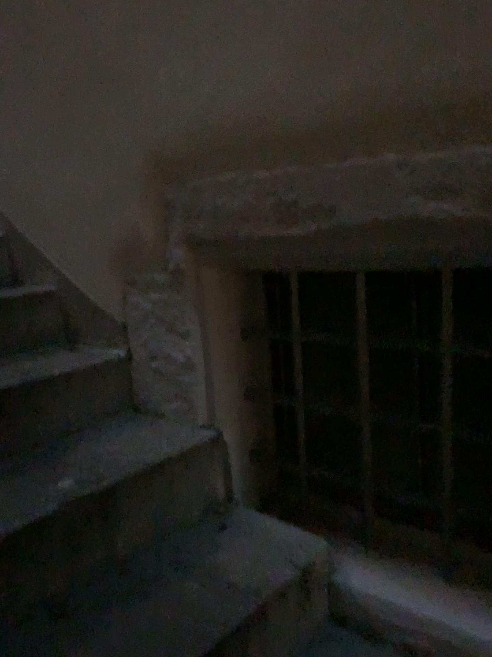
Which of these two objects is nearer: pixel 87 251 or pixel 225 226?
pixel 225 226

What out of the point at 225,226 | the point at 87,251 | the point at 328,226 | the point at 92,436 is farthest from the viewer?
the point at 87,251

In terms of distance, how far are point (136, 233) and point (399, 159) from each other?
75 centimetres

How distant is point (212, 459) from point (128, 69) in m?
0.98

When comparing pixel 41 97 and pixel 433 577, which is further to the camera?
pixel 41 97

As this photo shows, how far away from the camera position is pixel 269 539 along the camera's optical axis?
118 centimetres

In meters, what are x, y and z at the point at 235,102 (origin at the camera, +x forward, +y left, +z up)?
(1.12, 0.02, 0.44)

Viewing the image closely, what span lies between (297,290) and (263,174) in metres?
0.28

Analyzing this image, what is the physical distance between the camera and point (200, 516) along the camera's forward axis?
131cm

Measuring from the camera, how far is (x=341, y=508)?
136 cm

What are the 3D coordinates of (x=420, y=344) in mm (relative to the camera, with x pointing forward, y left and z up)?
(1141, -364, -47)

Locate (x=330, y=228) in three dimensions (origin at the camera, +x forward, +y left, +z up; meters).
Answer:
(1.05, -0.16, 0.18)

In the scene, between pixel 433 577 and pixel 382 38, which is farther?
pixel 433 577

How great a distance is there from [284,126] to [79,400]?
87 cm

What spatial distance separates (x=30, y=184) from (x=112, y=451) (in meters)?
1.00

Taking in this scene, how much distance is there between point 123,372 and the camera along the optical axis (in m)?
1.54

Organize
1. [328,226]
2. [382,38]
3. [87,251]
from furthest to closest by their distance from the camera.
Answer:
[87,251] > [328,226] > [382,38]

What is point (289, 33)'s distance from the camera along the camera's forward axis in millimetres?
1011

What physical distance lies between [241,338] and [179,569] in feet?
1.81

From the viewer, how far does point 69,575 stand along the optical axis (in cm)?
107

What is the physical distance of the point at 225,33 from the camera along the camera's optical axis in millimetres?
1118

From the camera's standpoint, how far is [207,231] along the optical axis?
1.25 meters

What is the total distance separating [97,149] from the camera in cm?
148
